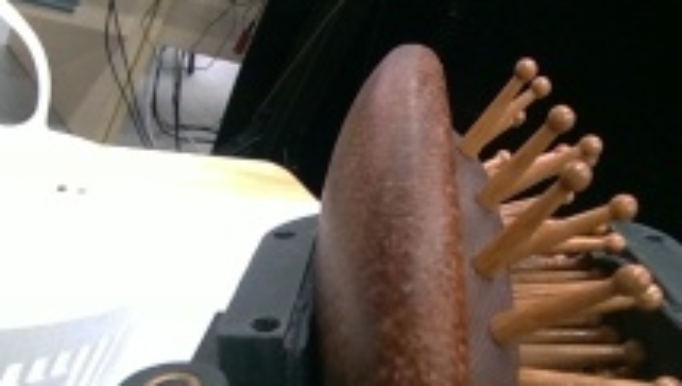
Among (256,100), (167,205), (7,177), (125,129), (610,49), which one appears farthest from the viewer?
(125,129)

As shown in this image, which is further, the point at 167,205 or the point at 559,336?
the point at 167,205

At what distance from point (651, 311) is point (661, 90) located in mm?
1237

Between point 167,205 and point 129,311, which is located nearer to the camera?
point 129,311

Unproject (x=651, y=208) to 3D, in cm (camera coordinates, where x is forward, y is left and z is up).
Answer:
(121.2, -56.2, -2.9)

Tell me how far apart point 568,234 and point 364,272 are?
0.042 metres

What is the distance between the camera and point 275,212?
1.847ft

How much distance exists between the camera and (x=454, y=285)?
0.246 feet

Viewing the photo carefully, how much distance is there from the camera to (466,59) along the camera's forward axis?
1.493 meters

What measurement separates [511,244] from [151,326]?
0.322m

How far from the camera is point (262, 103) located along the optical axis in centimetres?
157.0

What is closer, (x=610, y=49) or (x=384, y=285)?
(x=384, y=285)

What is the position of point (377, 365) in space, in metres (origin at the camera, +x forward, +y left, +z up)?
(0.072, -0.004, -0.018)

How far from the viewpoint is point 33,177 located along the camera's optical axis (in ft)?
0.989

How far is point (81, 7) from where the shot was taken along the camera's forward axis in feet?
4.965

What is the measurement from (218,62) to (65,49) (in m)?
0.450

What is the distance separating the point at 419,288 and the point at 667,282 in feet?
0.127

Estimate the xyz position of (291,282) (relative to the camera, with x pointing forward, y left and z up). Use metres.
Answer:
(0.093, 0.007, -0.012)

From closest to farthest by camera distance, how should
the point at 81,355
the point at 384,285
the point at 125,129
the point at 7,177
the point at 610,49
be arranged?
1. the point at 384,285
2. the point at 81,355
3. the point at 7,177
4. the point at 610,49
5. the point at 125,129

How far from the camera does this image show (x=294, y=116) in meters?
1.534

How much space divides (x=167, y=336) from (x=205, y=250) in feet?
0.318

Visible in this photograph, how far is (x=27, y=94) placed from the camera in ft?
6.012

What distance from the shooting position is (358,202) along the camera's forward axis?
0.084 meters
